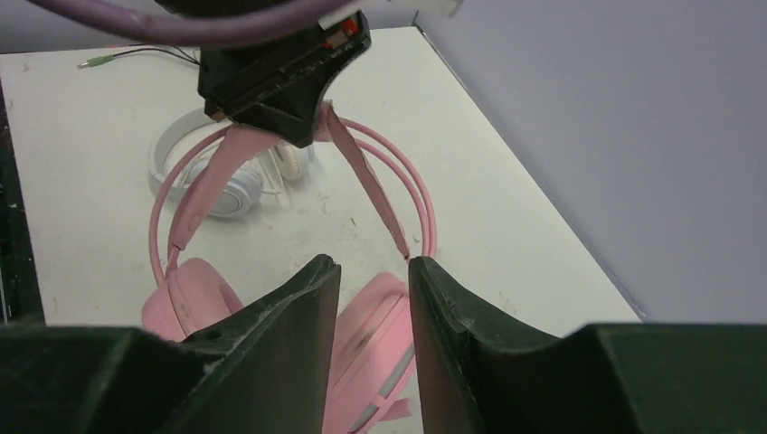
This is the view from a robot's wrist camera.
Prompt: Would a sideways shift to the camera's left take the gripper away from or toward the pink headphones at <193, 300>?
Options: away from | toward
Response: toward

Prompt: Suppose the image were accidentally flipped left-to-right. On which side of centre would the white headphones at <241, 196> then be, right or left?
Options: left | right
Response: right

